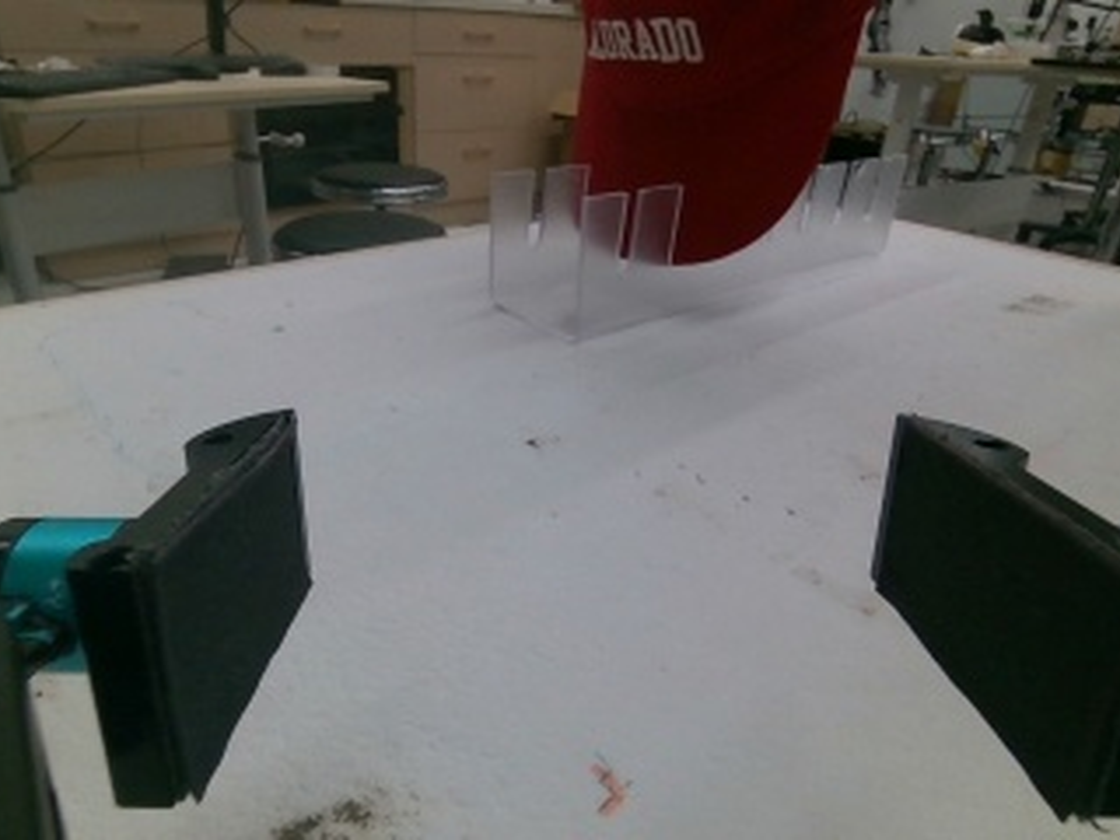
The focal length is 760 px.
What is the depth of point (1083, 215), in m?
3.127
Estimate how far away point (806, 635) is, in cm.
19.1
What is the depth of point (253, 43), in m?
2.242
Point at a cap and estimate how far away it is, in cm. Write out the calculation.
Position in the image: (715, 75)
Edge pixels: (579, 131), (827, 131)
Size in pixels = 827 - 579 = 248 px
True size ≈ 12.4 cm
Distance = focal length · true size / size in pixels = 760 · 12.4 / 248 = 38.0 cm
